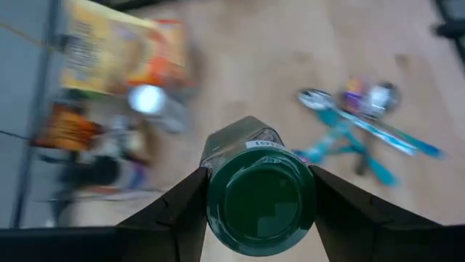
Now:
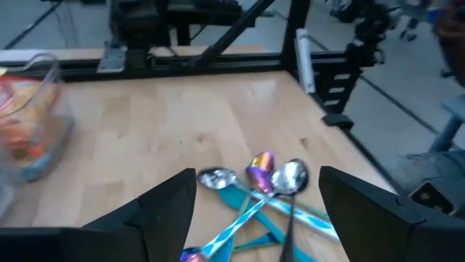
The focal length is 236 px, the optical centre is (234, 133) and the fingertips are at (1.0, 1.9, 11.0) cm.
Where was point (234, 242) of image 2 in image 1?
[326, 149]
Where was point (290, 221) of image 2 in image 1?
[371, 138]
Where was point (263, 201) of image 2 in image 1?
[352, 121]
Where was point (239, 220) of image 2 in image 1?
[331, 133]
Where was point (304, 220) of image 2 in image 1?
[383, 138]
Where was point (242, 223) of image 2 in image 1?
[333, 137]
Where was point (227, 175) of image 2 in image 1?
[323, 97]
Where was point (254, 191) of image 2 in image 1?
[346, 113]
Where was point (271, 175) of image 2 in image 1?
[362, 99]
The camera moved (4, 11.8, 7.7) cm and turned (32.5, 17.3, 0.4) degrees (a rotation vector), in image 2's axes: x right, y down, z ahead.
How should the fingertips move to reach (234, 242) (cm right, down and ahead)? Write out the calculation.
Same point in image 1: (326, 149)
Lens distortion: small
Without the rotation = (326, 149) rotated by (-32.5, -17.3, -0.4) degrees = (261, 299)
Parallax in y = 299 − 242 = 57 px
Pixels from centre = 299 − 133 = 166 px
Depth = (focal length × move down − pixels from centre × move ahead) / parallax = (236 × 11.8 − 166 × 7.7) / 57 = (2784.8 − 1278.2) / 57 = 1506.6 / 57 = 26.4 cm
Right of the camera ≈ 0.1 cm
Down from the camera ≈ 12.3 cm
Offset = (right, down, depth) − fingertips = (0.1, 12.3, 26.4) − (1.0, 1.9, 11.0) = (-0.9, 10.4, 15.4) cm
Between the fingers? no
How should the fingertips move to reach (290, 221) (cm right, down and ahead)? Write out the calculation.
Same point in image 1: (371, 138)
Lens distortion: small
Without the rotation = (371, 138) rotated by (-32.5, -17.3, -0.4) degrees = (303, 279)
Parallax in y = 279 − 221 = 58 px
Pixels from centre = 279 − 133 = 146 px
Depth = (focal length × move down − pixels from centre × move ahead) / parallax = (236 × 11.8 − 146 × 7.7) / 58 = (2784.8 − 1124.2) / 58 = 1660.6 / 58 = 28.6 cm
Right of the camera = (x − centre x) × depth / focal length = (290 − 234) × 28.6 / 236 = 6.8 cm
Down from the camera = (y − centre y) × depth / focal length = (221 − 133) × 28.6 / 236 = 10.7 cm
Offset = (right, down, depth) − fingertips = (6.8, 10.7, 28.6) − (1.0, 1.9, 11.0) = (5.8, 8.8, 17.6) cm
Between the fingers? no
